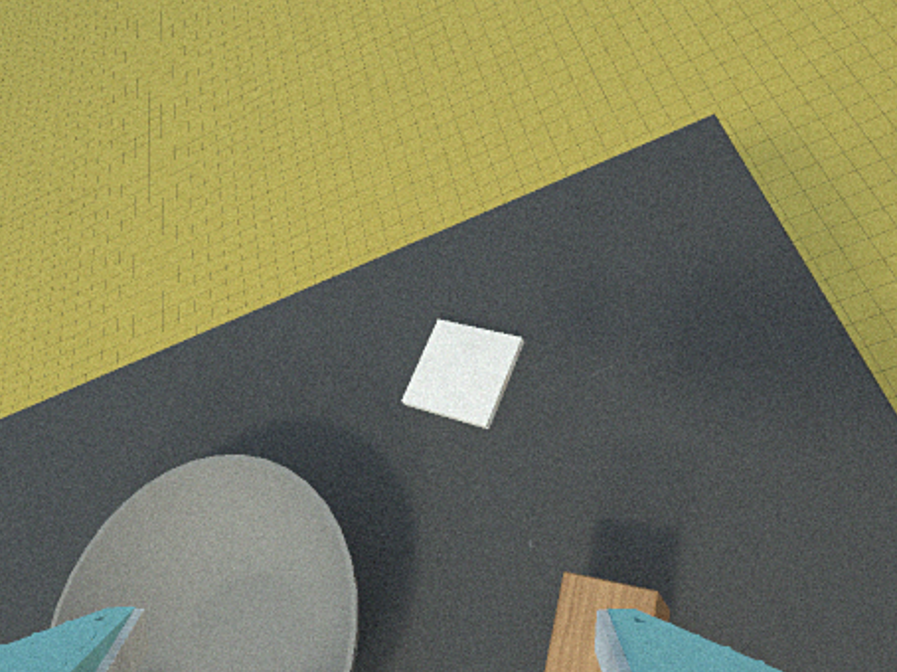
**Question:** Gripper pointing at the tile at <463, 372> with under 1 inch of offset from its axis? Reply YES or NO.
**Answer:** NO.

**Question:** Gripper pointing at the block at <575, 669> with under 2 inches of offset from its axis? Reply YES or NO.
**Answer:** NO.

**Question:** Gripper pointing at the point at <467, 376> with under 0.9 inches of offset from its axis? Reply YES or NO.
**Answer:** NO.

**Question:** I'm aiming for the bowl at <218, 605>: left or right from here? Tell me briefly.
**Answer:** Looks like left.

**Question:** How far in front of the tool tip does the block at <575, 669> sit along the tool axis, ignoring sideways offset? Roughly is fine. Tell me briefly.
**Answer:** Approximately 5 inches.

**Question:** How far is the fingertip position from the point at <757, 386>? Roughly is fine. Tell me briefly.
**Answer:** approx 11 inches

**Question:** In the direction the gripper is pointing, how far off is the point at <467, 376>? Roughly is fine. Tell me briefly.
**Answer:** That'd be 11 inches.

